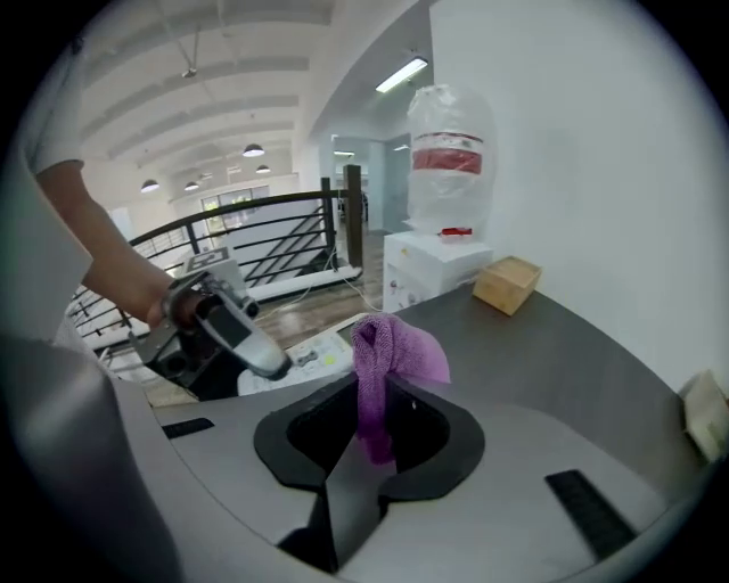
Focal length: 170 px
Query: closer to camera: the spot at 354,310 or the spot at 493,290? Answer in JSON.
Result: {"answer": "spot at 493,290"}
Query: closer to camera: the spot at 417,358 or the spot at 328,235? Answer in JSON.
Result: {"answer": "spot at 417,358"}
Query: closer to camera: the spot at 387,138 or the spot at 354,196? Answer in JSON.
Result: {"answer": "spot at 354,196"}
